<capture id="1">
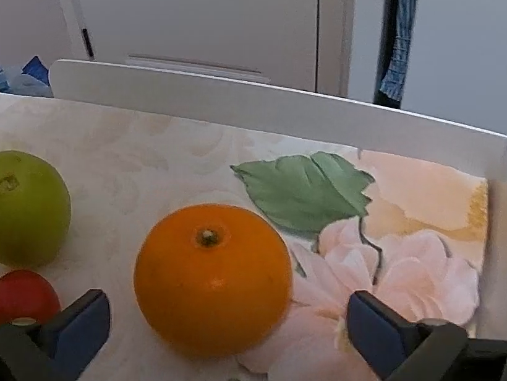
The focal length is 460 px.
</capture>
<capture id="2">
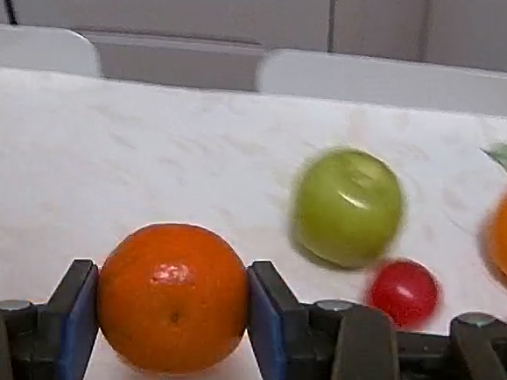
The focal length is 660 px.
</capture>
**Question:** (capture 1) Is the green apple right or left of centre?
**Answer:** left

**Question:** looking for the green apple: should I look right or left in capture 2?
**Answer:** right

